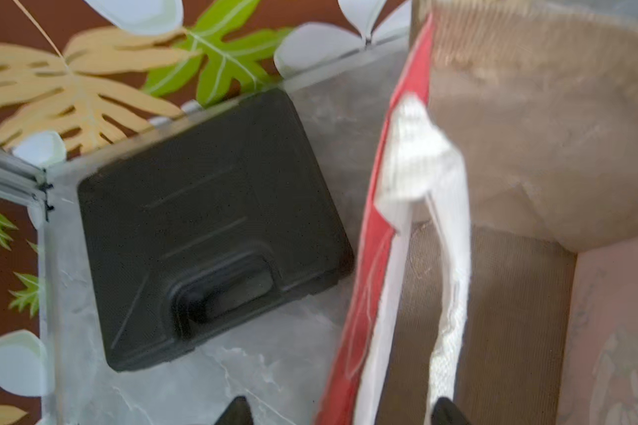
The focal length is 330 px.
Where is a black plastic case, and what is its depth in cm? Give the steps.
Pixel: (213, 226)
Opposite edges: (92, 282), (322, 176)
Size in pixels = √((322 − 92)² + (282 − 176)²) = 253 px
Real size ≈ 22.8 cm
Depth = focal length × real size / size in pixels = 330 × 22.8 / 253 = 29.7 cm
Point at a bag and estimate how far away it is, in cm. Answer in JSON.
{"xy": [607, 129], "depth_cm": 15.4}
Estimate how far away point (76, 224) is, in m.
0.399
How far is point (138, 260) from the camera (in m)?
0.303
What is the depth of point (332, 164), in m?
0.370
